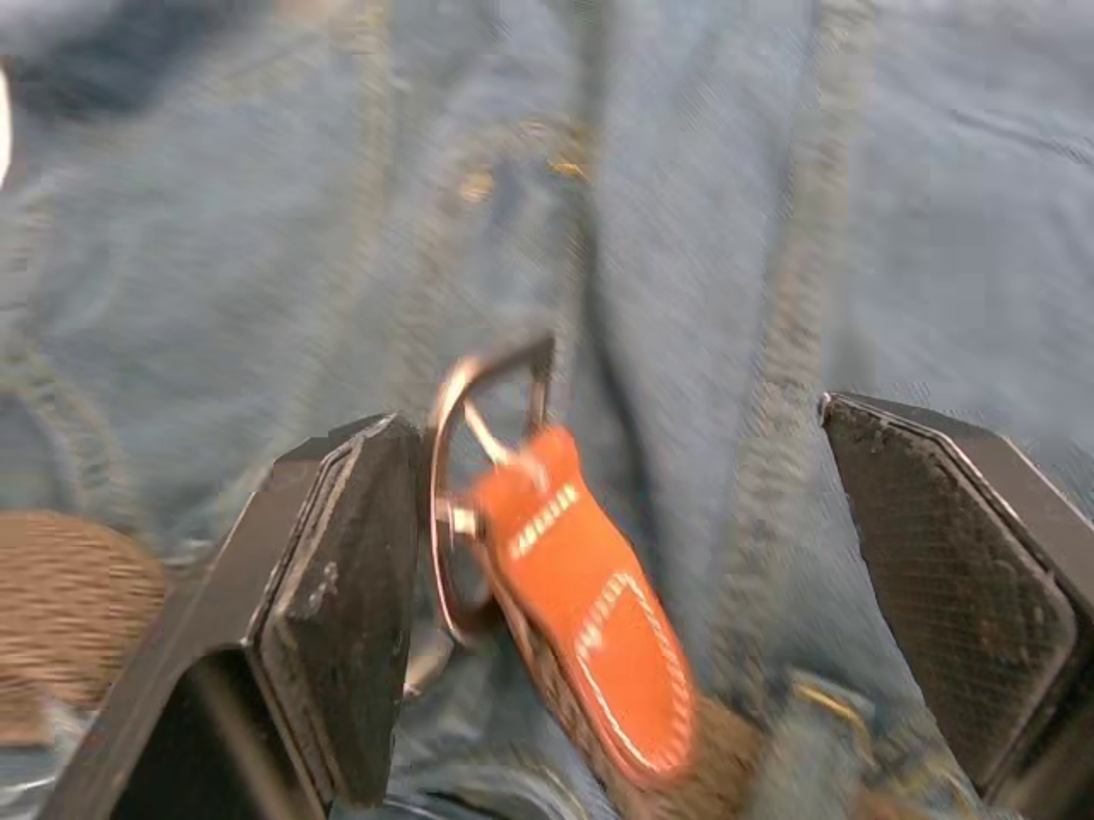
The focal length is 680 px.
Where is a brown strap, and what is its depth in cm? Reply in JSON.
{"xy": [670, 752], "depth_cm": 10.5}
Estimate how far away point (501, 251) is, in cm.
17.4
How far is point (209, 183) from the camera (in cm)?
23.2
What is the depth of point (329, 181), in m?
0.212
